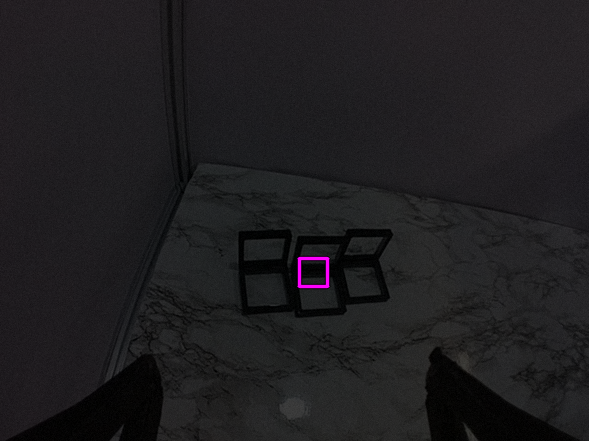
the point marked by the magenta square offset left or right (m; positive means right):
+0.03
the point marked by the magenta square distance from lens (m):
0.45
